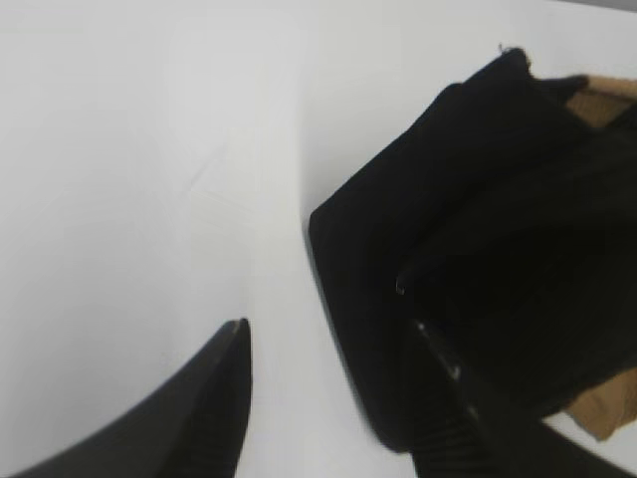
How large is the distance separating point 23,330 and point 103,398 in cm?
5.7

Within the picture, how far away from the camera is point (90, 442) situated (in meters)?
0.07

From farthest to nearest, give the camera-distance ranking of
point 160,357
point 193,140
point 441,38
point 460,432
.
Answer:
point 441,38 > point 193,140 > point 160,357 > point 460,432

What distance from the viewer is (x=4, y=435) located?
0.24 metres

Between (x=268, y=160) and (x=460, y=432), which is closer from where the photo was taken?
(x=460, y=432)

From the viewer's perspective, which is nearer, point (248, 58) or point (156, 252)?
point (156, 252)

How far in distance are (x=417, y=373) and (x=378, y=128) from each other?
32.6 cm

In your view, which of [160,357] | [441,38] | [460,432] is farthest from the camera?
[441,38]

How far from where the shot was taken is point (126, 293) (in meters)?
0.28

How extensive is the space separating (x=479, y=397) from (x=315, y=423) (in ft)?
0.70

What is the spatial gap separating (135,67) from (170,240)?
0.15 metres

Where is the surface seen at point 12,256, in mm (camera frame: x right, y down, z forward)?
(-174, 18, 277)

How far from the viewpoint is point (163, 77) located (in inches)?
14.95

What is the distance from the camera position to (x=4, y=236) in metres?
0.28

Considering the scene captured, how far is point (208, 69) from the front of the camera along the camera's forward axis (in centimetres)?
39.4

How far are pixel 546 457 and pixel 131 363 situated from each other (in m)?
0.24

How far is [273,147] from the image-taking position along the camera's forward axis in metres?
0.37

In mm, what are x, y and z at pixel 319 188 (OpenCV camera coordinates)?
(-1, -27, 365)

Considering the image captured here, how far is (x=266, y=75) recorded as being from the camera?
407 millimetres

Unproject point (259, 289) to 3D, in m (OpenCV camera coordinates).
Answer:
(-0.040, 0.041, 0.309)

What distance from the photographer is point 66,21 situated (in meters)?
0.37

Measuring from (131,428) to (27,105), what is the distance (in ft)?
1.06

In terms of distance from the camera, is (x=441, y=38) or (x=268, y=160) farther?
(x=441, y=38)
